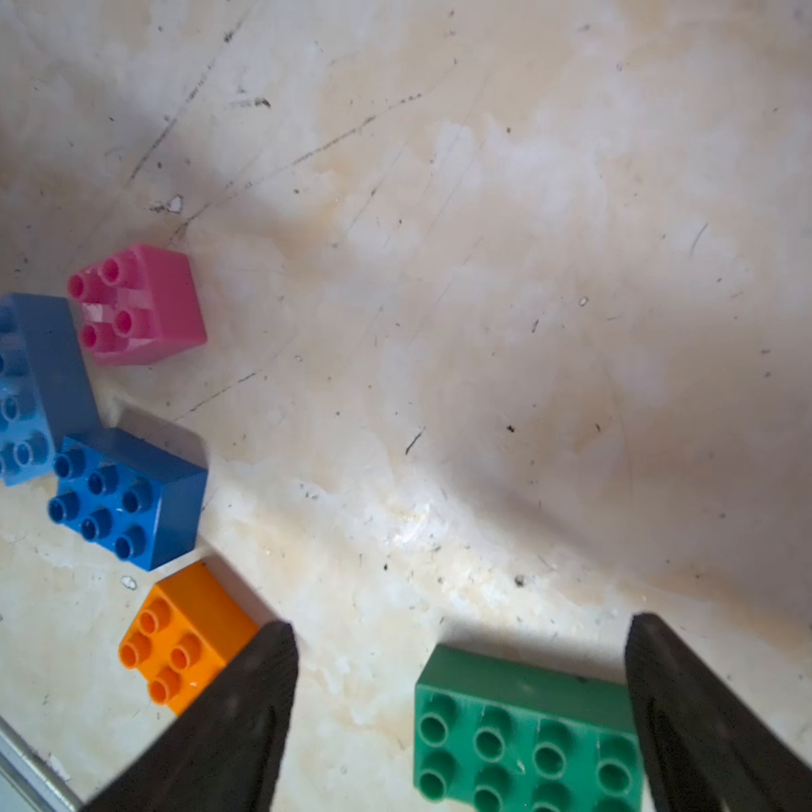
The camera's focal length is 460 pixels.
[request] For a viewer looking at a mirror reflection of this photo, which item sits on the left-hand side, the red block located at (132, 291) or the green block located at (526, 737)? Answer in JSON.
[reply] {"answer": "the green block"}
[request] Consider two statements: the orange block located at (191, 630) is to the right of the green block located at (526, 737), and the orange block located at (191, 630) is to the left of the green block located at (526, 737). Which statement holds, the second claim or the first claim? Answer in JSON.
[reply] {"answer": "the second claim"}
